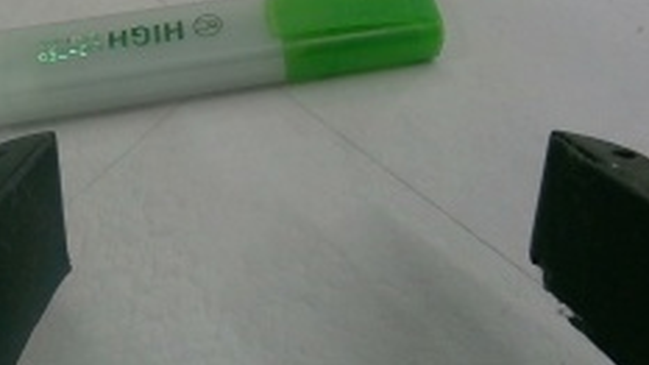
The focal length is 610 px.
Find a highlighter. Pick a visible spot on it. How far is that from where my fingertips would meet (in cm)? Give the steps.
Where the fingertips would meet: pixel (292, 165), depth: about 11.2 cm
Highlighter: pixel (204, 48), depth: about 14.9 cm
Forward = object depth - fingertip depth = 14.9 - 11.2 = 3.7 cm
Right of the fingertips: about -1.8 cm
Down from the fingertips: about -2.7 cm
Straight-line distance = sqrt(forward^2 + right^2 + down^2) = sqrt(3.7^2 + (-1.8)^2 + (-2.7)^2) = 4.9 cm
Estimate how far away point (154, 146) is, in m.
0.15
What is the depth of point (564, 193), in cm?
8.8
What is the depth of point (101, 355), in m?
0.13
